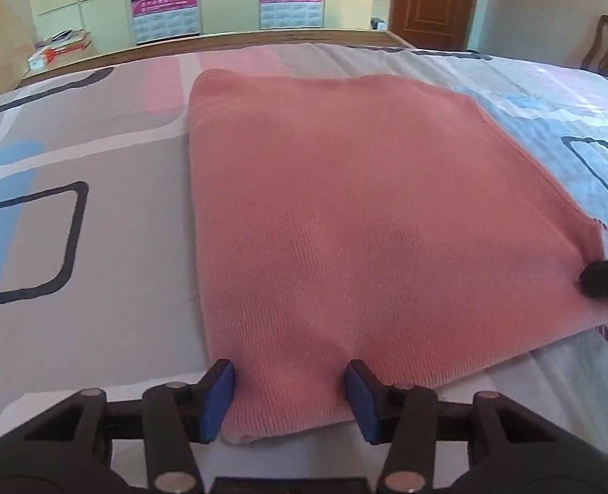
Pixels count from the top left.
Is it the bed at column 102, row 144 or pixel column 166, row 312 that's farther from the camera?

bed at column 102, row 144

Is it pixel column 297, row 433 or pixel column 364, row 9 that's farther from the camera?

pixel column 364, row 9

Is it pixel column 580, row 101 or pixel column 44, row 105 that's farther from the camera?

pixel column 580, row 101

Is it pixel column 22, row 29 or pixel column 302, row 454 that's farther from the camera?

pixel column 22, row 29

The bed at column 102, row 144 is how far from pixel column 297, row 433? In centimetres, please. Leave out the unit.

28.1

What's the length of the vector from pixel column 22, row 29 to pixel column 364, row 9? In centimetres, please. Leave out the unit.

206.0

